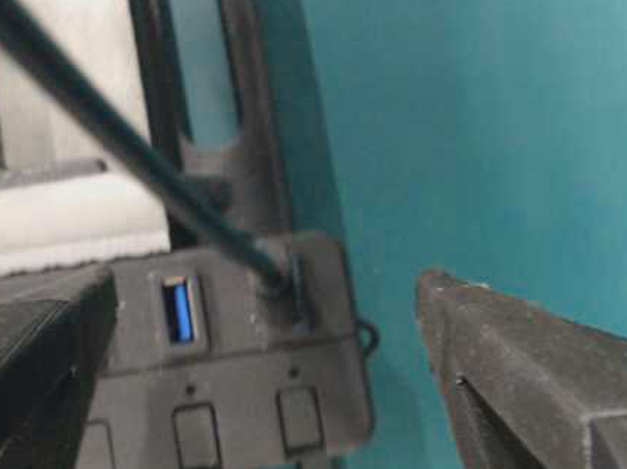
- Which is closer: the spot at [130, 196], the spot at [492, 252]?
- The spot at [130, 196]
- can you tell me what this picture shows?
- a dark grey device with a dark cable going into it sits on a teal surface, with worn grey gripper fingers at the left and right edges.
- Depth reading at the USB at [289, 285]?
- About 16.6 cm
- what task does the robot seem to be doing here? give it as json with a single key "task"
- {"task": "plugging in or unplugging a cable on a dark grey device"}
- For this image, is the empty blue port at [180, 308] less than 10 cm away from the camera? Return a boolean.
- False
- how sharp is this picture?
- a bit soft and blurry
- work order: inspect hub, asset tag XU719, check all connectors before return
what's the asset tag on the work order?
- XU719
